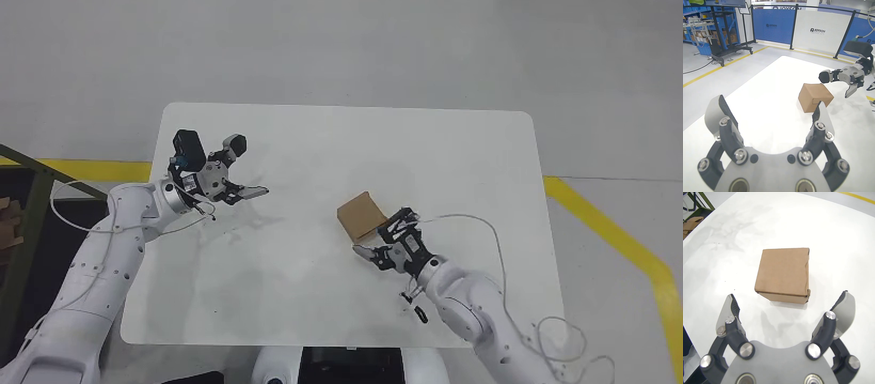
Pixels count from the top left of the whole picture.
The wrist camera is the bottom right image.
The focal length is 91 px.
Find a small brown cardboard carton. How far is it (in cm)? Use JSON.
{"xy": [783, 275], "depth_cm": 14.4}
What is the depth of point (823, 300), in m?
0.198
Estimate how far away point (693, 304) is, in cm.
25.5
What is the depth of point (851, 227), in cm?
24.0
